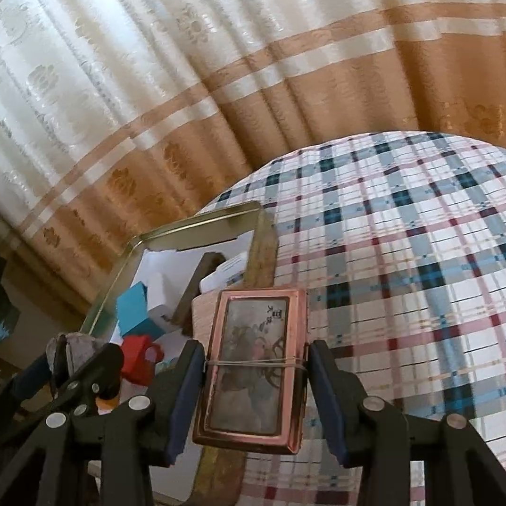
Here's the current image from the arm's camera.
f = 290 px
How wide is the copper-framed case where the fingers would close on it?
about 3.9 centimeters
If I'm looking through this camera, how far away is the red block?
about 23.9 centimeters
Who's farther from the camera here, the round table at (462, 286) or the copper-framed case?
the round table
